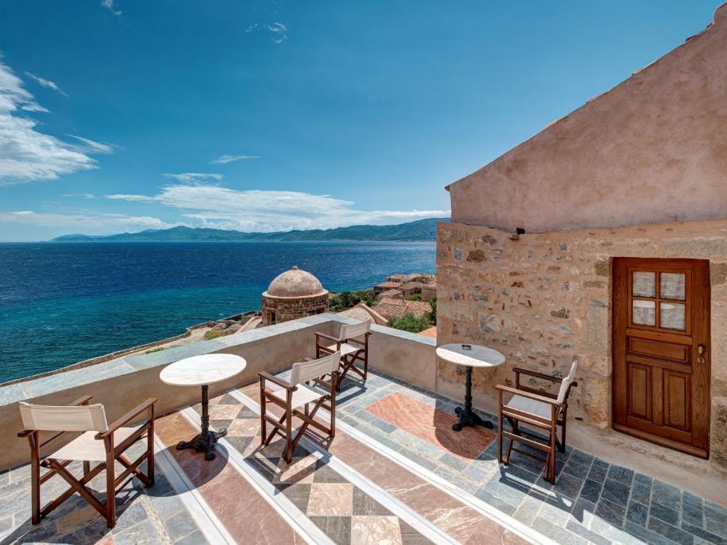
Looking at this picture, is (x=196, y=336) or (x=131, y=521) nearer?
(x=131, y=521)

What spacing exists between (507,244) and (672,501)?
9.97 ft

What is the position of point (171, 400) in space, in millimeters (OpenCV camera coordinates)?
(-2675, 1771, 4528)

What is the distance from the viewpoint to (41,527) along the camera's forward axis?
102 inches

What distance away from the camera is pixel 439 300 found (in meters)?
5.25

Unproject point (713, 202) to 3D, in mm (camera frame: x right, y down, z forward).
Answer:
(3341, -673, 3241)

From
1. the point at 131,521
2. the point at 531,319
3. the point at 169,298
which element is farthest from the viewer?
the point at 169,298

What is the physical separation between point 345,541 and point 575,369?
115 inches

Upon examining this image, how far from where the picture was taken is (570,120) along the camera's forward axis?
4021 mm

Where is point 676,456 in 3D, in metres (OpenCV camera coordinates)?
(3.20, 1.88, 3.46)

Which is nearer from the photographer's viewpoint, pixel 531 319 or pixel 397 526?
pixel 397 526

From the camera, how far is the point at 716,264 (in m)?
3.15

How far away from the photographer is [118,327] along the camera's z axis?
34.6 m

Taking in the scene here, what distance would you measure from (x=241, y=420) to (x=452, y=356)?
292cm

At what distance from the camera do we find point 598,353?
3873 mm

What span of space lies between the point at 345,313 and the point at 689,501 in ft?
72.0

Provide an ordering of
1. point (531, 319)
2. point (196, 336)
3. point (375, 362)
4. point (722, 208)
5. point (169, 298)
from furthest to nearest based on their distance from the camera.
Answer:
1. point (169, 298)
2. point (196, 336)
3. point (375, 362)
4. point (531, 319)
5. point (722, 208)

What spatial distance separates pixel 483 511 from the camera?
9.70ft

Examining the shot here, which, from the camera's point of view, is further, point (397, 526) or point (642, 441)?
point (642, 441)

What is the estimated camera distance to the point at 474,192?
4.92 m

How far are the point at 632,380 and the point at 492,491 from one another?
2.14 m

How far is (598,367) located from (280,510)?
372cm

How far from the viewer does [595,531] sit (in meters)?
2.77
